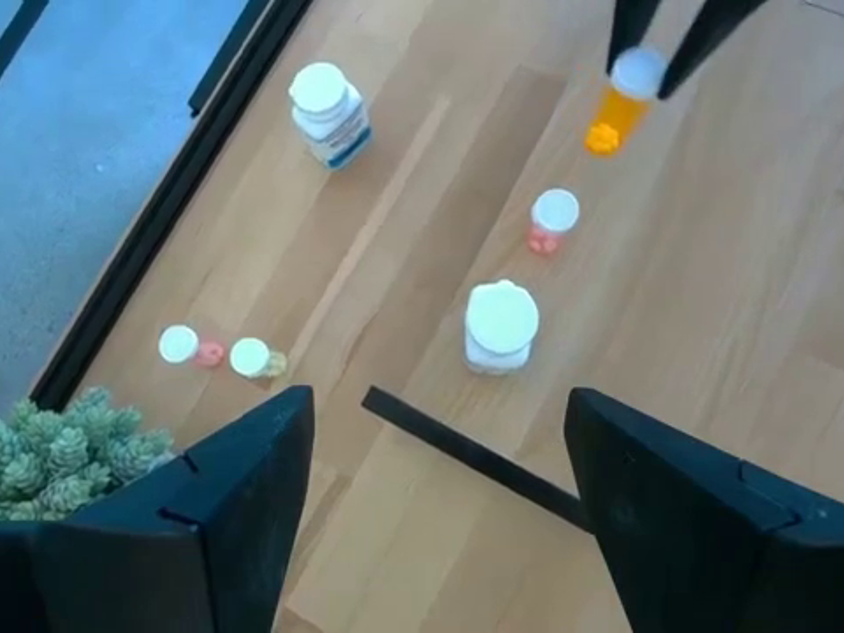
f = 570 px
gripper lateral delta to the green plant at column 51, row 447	left: 21 cm
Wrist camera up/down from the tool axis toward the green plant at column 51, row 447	down
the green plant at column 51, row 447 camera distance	34 cm
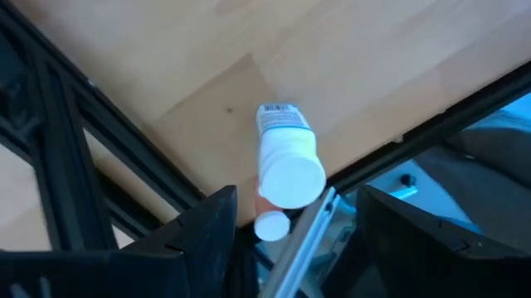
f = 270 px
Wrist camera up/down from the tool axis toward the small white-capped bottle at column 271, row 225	down
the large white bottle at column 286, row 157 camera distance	16 cm
